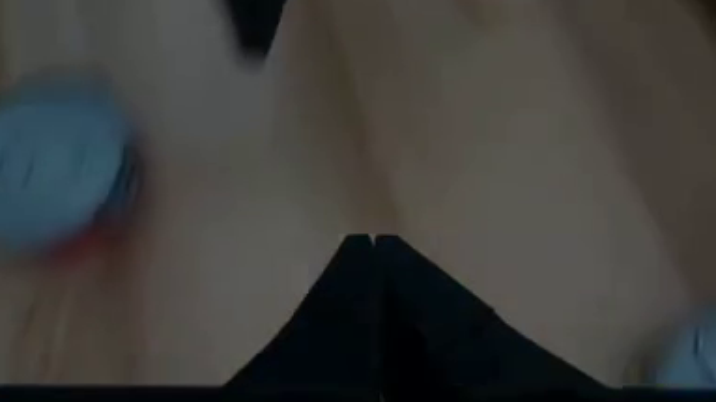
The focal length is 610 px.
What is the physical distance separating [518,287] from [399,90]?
115mm

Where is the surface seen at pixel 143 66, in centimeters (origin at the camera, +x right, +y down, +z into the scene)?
(-12.0, -7.5, 32.6)

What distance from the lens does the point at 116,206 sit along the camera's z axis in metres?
0.272

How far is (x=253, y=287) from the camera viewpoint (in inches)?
10.98

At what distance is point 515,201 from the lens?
295mm

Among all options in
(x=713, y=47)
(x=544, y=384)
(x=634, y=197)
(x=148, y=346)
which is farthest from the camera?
(x=713, y=47)

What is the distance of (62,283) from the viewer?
0.279 metres

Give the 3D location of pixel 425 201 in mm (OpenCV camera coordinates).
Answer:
(31, 0, 295)

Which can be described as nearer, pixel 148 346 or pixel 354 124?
pixel 148 346

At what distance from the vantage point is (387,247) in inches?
3.91

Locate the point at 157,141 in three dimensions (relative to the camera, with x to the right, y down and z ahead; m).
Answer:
(-0.105, -0.031, 0.308)

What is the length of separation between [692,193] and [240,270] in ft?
0.702

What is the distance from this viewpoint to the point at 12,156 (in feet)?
0.885

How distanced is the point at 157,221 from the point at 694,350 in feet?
0.763

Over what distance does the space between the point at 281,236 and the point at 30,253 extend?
0.122 meters

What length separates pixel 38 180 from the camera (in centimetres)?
26.5

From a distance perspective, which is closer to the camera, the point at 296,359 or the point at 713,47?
the point at 296,359

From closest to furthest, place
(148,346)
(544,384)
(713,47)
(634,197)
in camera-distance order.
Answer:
1. (544,384)
2. (148,346)
3. (634,197)
4. (713,47)

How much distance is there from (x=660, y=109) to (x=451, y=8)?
4.71 inches

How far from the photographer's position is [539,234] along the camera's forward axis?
0.945ft

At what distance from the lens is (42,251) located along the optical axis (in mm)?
265

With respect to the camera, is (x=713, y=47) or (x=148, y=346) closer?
(x=148, y=346)

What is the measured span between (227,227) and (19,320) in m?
0.104
